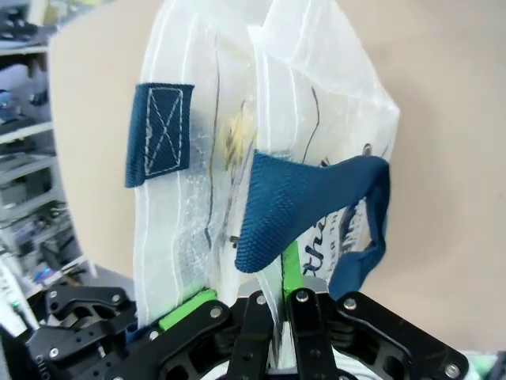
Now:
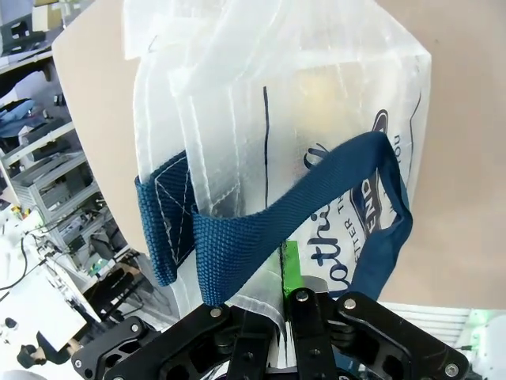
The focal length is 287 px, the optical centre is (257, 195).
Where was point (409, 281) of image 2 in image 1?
hidden
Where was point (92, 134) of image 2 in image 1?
[71, 135]
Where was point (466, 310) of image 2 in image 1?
hidden
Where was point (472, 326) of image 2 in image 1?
hidden
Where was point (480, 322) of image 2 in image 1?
hidden
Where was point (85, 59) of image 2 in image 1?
[81, 60]
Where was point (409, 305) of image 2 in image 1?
hidden
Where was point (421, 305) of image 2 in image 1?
hidden
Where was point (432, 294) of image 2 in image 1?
hidden
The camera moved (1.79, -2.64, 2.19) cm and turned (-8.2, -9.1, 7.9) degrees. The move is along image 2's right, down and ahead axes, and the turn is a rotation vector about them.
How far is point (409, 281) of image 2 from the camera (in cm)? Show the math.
Match in image 1: hidden, so can't triangulate
Estimated depth ≈ 36.2 cm
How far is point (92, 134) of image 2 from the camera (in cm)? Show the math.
Match in image 1: (71, 135)
Lens distortion: too large to triangulate
Estimated depth ≈ 55.0 cm
